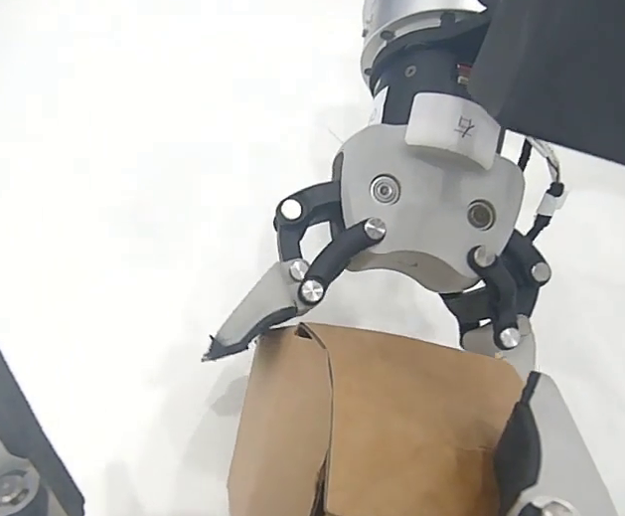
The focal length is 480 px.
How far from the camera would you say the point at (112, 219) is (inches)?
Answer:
Depth: 11.0 in.
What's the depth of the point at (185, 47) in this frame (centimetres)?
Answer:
Estimated at 39.1 cm.
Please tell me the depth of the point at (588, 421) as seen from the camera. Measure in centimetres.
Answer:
It's roughly 29.1 cm from the lens.
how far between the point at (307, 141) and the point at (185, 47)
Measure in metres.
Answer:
roughly 0.123 m
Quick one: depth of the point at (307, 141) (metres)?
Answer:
About 0.366 m from the camera.
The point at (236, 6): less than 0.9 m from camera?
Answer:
Yes
